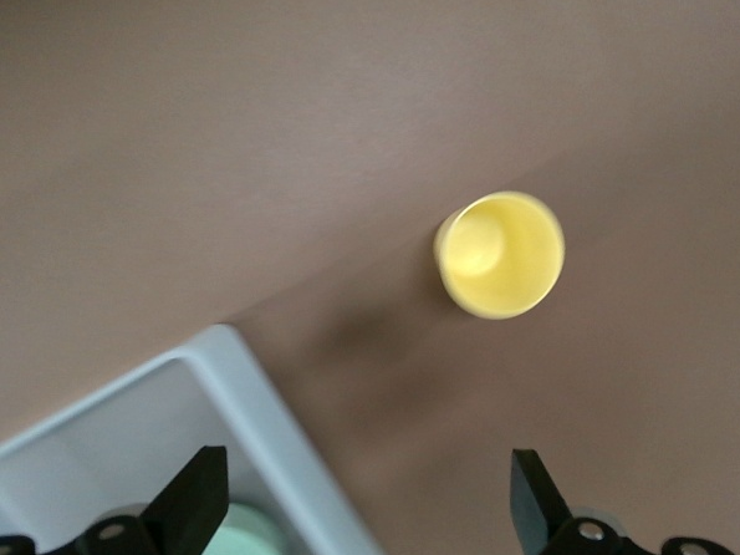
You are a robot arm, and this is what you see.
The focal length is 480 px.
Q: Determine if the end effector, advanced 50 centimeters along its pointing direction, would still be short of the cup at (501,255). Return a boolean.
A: False
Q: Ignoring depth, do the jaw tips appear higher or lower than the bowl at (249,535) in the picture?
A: In the picture, the jaw tips appear higher than the bowl at (249,535).
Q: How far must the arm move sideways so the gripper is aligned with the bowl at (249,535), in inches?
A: Approximately 3.9 inches to the left.
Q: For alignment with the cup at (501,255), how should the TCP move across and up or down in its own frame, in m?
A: It's 0.086 meters to the right and 0.058 meters up.
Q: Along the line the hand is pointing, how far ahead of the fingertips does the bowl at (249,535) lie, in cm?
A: Roughly 16.9 centimeters.
